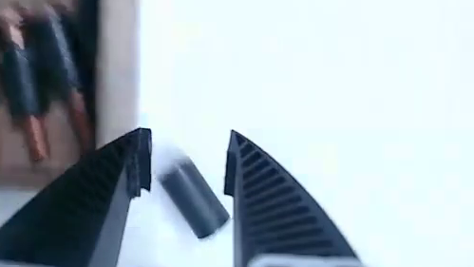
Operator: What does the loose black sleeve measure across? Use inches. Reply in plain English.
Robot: Probably around 0.7 inches.
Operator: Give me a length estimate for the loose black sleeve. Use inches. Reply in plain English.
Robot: Maybe 1.4 inches.
